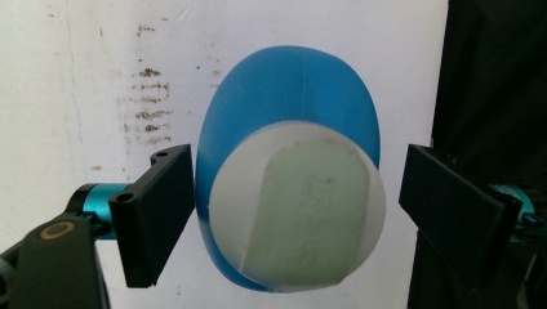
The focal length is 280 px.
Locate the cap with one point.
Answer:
(303, 213)

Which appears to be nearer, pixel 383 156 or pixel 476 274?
pixel 476 274

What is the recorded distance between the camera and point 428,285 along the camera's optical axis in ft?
1.02

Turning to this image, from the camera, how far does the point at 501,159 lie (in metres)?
0.26

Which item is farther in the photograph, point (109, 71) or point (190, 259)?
point (190, 259)

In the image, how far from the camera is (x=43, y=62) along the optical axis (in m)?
0.22

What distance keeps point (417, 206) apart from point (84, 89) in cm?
25.5

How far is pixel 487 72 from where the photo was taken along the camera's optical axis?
255mm

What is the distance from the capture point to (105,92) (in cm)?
22.9

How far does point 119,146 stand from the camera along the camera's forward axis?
238 millimetres

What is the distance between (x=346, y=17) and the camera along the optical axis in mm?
222

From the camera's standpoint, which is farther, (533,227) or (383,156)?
(383,156)

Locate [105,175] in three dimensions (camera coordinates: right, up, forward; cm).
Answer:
(-14.7, -1.9, 24.3)

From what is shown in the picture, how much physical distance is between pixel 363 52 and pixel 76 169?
10.35 inches

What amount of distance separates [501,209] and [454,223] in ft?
0.05

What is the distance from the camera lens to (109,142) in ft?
0.78

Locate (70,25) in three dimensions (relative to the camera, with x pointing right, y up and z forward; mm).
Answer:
(-160, 102, 219)

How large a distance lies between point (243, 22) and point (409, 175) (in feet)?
0.59
